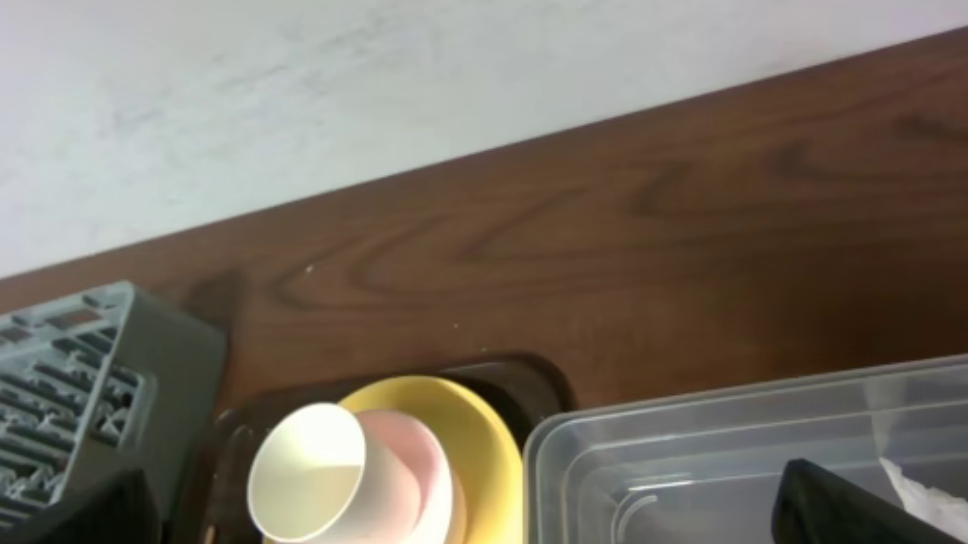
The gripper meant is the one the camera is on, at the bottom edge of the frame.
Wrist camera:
Question: Are the gripper fingertips closer than 100 millimeters to the cream cup located at (x=315, y=477)?
Answer: No.

Question: Align with the pinkish cup located at (x=429, y=517): left or right?
Answer: Left.

Question: How far away along the pointing direction is the pinkish cup located at (x=429, y=517) from the gripper fingertips? No need to be exact.
Answer: About 200 millimeters.

